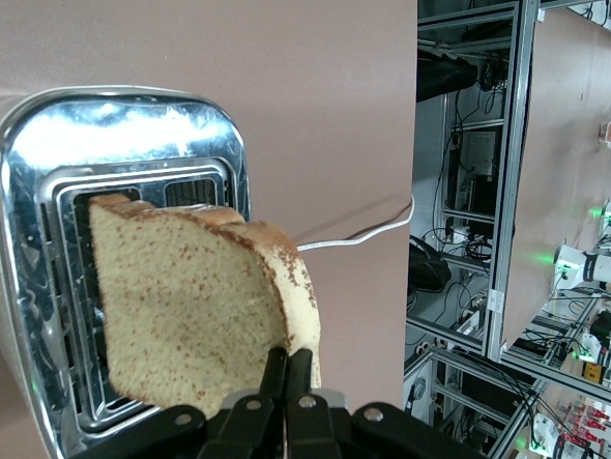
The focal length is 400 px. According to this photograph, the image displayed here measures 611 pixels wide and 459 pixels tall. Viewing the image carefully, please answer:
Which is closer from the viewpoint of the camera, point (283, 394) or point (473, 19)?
point (283, 394)

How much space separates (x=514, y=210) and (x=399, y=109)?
771 mm

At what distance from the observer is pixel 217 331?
173 mm

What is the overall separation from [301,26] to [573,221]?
1856 millimetres

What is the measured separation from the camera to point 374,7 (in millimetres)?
621

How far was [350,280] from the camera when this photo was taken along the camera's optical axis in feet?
2.312

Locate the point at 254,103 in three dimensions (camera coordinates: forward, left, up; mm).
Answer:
(501, 64, 158)

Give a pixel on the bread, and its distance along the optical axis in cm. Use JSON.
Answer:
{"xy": [190, 305], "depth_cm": 18.1}

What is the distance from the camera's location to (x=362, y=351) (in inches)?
30.41

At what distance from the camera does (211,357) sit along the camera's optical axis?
178 millimetres

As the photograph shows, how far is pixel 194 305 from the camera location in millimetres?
179

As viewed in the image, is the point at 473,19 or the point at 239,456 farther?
the point at 473,19

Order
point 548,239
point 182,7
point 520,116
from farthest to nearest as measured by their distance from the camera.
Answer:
point 548,239 > point 520,116 > point 182,7

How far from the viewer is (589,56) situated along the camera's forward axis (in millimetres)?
1554

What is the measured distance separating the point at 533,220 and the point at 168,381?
1.522 meters

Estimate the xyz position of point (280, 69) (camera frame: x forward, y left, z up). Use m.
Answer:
(0.518, 0.033, 0.207)

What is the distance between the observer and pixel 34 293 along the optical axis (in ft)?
0.705

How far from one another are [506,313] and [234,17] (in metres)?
1.341
